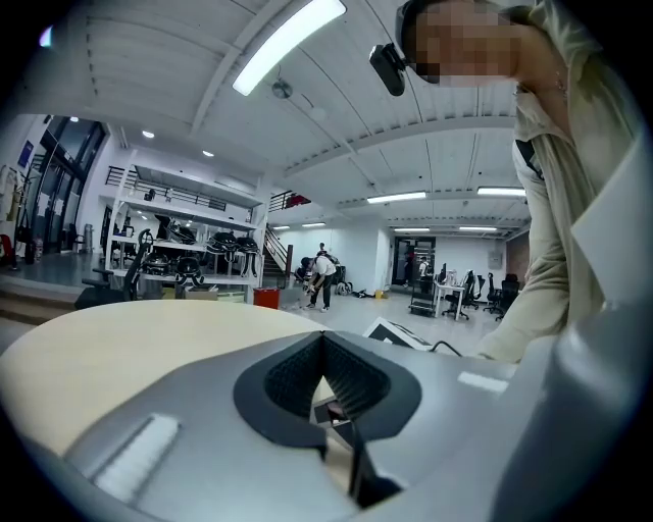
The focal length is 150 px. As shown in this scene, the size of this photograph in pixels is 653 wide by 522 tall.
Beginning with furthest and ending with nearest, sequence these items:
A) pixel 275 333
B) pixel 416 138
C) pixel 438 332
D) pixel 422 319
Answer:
1. pixel 422 319
2. pixel 438 332
3. pixel 416 138
4. pixel 275 333

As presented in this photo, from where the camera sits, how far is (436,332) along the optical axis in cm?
222.6

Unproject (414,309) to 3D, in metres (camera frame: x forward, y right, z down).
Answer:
(3.494, 2.289, 1.300)

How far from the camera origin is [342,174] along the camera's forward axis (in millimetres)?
2959

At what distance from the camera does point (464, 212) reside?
135.21 inches

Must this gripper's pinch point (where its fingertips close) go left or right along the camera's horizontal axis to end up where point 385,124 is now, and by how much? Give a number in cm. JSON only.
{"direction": "right", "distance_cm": 78.1}

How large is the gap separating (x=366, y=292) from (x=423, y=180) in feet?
11.438

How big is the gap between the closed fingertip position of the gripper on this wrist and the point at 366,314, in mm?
3351

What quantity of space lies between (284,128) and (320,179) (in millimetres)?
1533

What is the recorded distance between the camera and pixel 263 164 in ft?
8.543

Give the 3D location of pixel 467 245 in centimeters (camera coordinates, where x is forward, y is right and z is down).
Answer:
(428.6, 506.3, -47.8)

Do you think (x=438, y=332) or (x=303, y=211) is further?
(x=303, y=211)

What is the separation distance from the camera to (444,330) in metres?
2.279

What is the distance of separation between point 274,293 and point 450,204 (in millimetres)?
4561

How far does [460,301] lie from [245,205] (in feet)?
15.756

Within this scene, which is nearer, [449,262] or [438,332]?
[438,332]

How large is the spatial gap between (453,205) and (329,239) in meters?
3.934

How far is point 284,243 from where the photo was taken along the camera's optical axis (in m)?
6.195

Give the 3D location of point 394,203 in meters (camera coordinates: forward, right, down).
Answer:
(3.905, 1.916, -1.531)

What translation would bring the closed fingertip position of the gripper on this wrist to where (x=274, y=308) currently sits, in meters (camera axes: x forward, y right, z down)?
(2.041, -0.745, 0.683)

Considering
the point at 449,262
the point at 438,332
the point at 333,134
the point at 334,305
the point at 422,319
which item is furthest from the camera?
the point at 449,262

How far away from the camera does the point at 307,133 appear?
190.3 cm

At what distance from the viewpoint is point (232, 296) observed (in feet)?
6.446

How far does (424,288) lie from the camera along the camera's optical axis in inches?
148.08

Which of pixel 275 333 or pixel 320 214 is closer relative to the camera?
pixel 275 333

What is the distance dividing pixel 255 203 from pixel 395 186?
9.418 feet

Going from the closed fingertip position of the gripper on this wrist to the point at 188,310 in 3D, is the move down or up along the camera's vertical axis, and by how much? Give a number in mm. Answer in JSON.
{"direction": "down", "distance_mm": 174}
